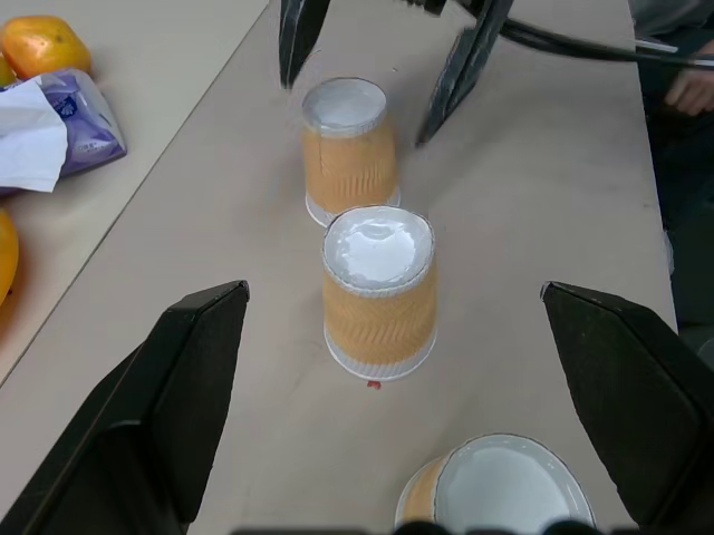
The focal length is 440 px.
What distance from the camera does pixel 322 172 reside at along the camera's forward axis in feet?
0.922

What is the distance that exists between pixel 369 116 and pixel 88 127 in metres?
0.246

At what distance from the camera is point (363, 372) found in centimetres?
25.2

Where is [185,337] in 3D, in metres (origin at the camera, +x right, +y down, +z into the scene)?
(-0.028, 0.011, 0.071)

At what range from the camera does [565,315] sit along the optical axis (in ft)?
0.309

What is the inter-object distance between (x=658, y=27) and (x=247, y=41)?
88.1 centimetres

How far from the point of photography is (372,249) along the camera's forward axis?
206 millimetres

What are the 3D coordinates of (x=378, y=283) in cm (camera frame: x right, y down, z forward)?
(0.9, 0.6, 19.4)

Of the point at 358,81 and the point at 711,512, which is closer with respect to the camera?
the point at 711,512

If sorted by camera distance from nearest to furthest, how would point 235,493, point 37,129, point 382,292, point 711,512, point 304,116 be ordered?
point 711,512, point 382,292, point 235,493, point 304,116, point 37,129

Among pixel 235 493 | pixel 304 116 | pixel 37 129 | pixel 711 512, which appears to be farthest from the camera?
pixel 37 129

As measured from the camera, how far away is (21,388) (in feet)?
0.877

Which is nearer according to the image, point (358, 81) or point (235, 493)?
point (235, 493)

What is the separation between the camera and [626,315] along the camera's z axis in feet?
0.249

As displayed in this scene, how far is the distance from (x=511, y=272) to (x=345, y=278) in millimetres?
140

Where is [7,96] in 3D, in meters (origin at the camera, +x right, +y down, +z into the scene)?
(-0.261, -0.129, 0.322)

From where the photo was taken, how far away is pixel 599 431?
0.265ft

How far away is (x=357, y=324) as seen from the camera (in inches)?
8.38

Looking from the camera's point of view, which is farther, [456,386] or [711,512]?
[456,386]

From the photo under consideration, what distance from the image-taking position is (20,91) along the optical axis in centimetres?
32.2

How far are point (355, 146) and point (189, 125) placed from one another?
0.685ft

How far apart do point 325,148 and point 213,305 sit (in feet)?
0.663

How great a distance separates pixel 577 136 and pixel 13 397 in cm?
44.4
